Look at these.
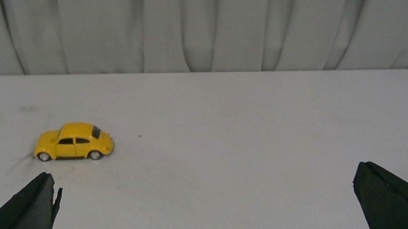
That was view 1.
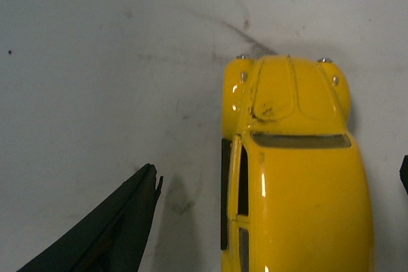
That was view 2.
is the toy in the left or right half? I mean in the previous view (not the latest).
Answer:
left
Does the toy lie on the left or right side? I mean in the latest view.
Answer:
right
